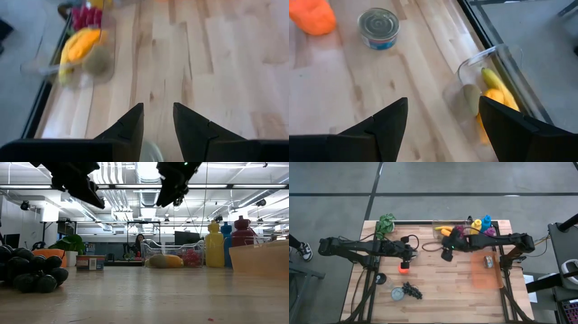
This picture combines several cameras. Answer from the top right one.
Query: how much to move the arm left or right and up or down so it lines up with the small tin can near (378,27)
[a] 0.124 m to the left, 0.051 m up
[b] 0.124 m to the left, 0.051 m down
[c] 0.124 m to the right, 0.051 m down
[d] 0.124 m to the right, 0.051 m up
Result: a
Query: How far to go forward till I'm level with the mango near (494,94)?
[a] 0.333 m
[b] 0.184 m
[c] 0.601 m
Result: b
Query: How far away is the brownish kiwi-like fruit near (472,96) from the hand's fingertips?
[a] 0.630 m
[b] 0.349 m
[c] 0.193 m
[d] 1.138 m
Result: c
